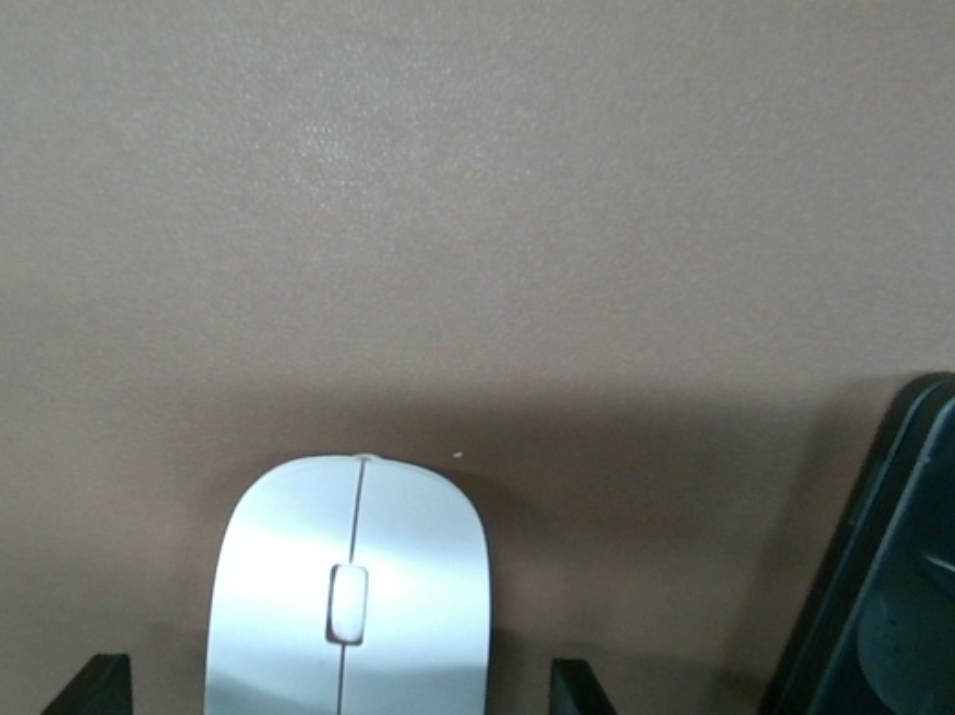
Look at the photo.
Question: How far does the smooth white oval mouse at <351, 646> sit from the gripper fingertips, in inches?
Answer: 1.0in away.

